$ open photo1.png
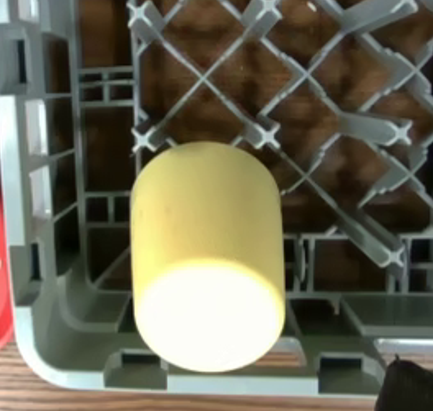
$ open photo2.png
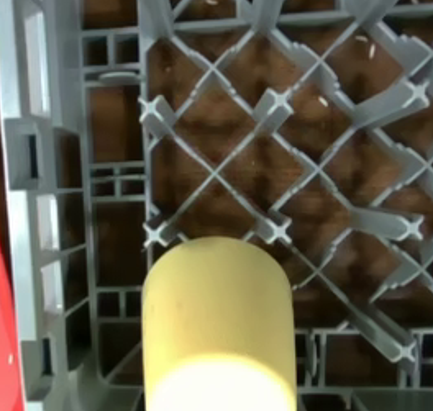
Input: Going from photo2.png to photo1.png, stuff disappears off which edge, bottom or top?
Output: Top
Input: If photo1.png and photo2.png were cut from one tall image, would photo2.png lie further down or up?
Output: Up
